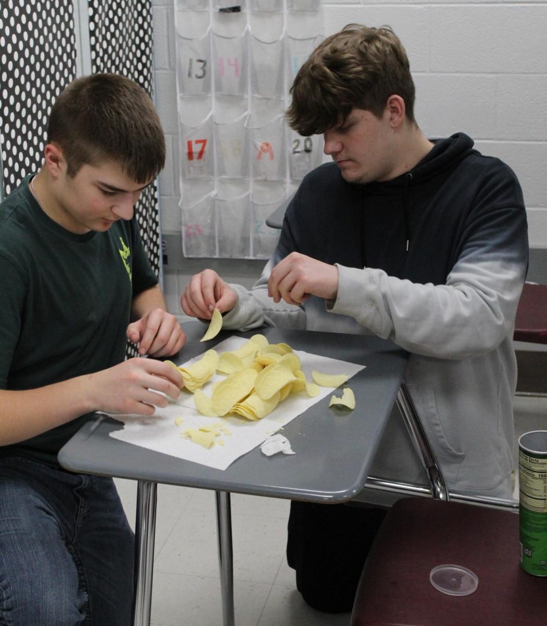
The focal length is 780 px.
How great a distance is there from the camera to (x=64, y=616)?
1.13 metres

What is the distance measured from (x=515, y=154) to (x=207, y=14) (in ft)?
4.03

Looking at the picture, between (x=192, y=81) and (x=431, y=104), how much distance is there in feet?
2.90

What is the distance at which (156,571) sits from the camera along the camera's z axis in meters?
1.98

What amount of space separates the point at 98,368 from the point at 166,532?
89 cm

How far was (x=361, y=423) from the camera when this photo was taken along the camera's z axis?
106 cm

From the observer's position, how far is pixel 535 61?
8.94 ft

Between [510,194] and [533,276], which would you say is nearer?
[510,194]

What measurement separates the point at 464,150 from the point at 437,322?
368 mm

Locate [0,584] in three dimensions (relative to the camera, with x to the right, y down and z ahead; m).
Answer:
(-0.39, 0.39, 1.13)

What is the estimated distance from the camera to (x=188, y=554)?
204 cm

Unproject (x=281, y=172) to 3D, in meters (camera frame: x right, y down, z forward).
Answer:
(0.03, -0.53, 2.98)

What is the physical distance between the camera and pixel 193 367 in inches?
46.9

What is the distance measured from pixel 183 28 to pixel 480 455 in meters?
2.08

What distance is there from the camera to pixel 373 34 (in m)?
1.39

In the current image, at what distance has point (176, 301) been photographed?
10.8 ft

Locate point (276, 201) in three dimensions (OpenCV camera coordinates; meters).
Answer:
(0.01, -0.43, 3.02)

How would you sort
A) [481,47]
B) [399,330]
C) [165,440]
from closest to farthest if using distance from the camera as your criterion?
[165,440] → [399,330] → [481,47]

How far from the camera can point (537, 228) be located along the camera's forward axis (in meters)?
2.91

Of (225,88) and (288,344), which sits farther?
(225,88)

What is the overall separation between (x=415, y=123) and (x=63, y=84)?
1271 mm

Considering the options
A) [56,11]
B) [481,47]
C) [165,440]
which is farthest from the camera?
[481,47]
